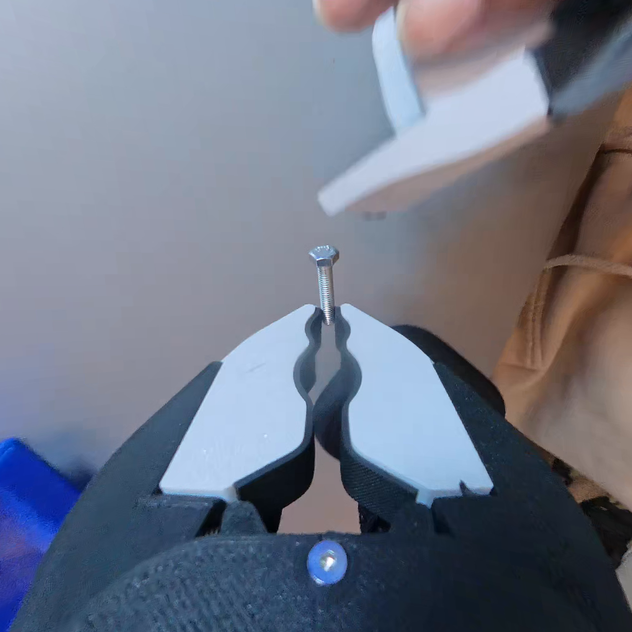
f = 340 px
Which would the camera see as farther away: the small silver hex-head bolt at pixel (324,282) or point (429,582)? Answer in JSON.
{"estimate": "small silver hex-head bolt at pixel (324,282)"}
Which would the camera see as farther away: the grey table at pixel (101,147) or point (571,356)? Answer in JSON.
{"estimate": "point (571,356)"}
Which would the camera see as farther away: point (602,602) or point (589,115)? Answer in JSON.
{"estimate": "point (589,115)"}
Which would the camera see as farther away: point (599,123) or point (550,104)? Answer in JSON.
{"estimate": "point (599,123)"}
What distance is point (168,405) from the camera at? Give it in centimetres. Answer in JSON.
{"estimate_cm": 8.2}
